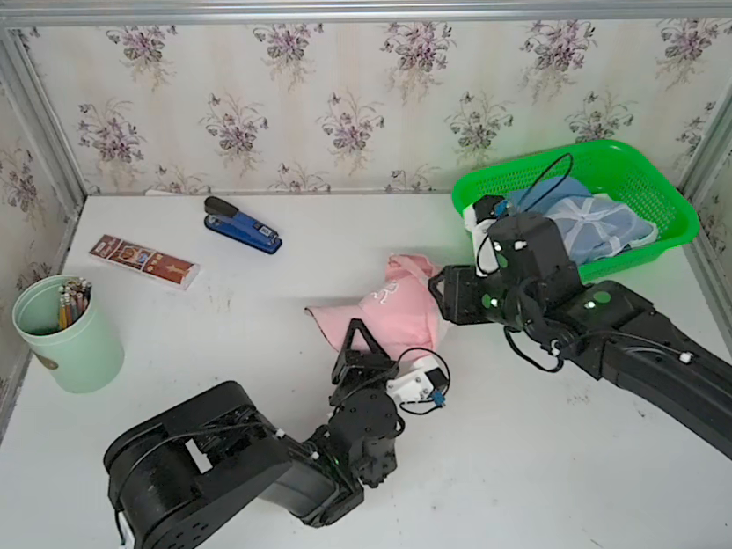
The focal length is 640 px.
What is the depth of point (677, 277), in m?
1.101
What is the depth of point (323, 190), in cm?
126.3
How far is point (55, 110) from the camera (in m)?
1.117
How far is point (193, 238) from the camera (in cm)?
115.2
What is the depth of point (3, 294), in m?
1.007
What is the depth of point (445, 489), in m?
0.872
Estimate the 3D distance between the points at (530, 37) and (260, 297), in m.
0.615
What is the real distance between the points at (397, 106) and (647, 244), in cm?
47.8
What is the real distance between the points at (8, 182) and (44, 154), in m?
0.111
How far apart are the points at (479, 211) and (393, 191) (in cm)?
53.7
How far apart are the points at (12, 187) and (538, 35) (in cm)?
89.7
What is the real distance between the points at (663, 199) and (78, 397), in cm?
101.9
